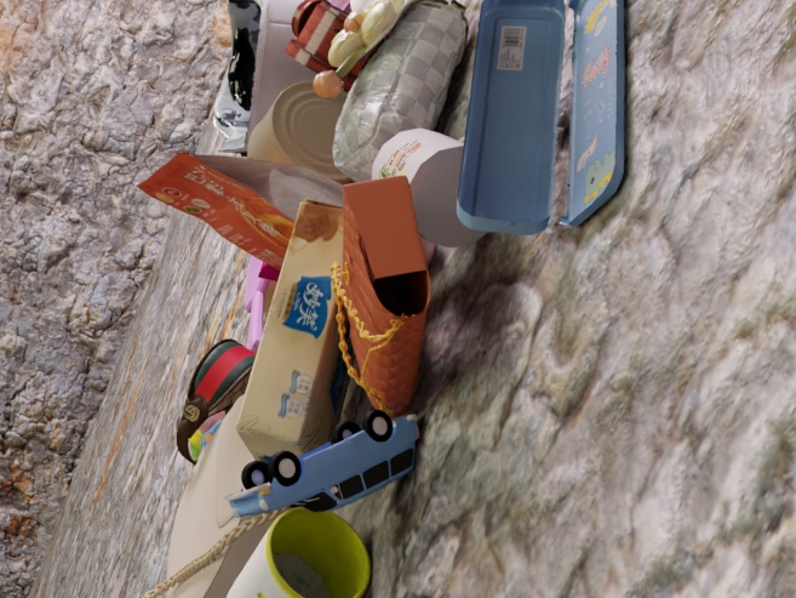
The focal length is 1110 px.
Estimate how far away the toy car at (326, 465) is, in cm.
79.5
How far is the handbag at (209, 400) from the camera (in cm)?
122.0
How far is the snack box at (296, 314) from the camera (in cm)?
95.4
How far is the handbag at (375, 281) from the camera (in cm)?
80.1
